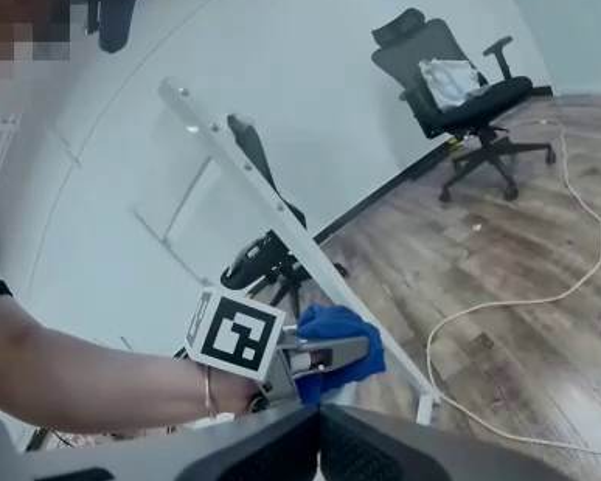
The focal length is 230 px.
Input: What's the 3D distance the point at (274, 292) to the point at (323, 72) (m)?
Output: 1.82
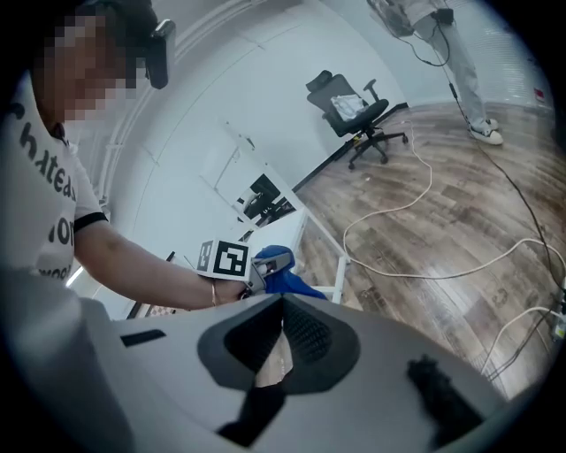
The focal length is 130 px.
Input: What's the 3D distance the point at (214, 252) to the point at (202, 292) (m)?
Output: 0.08
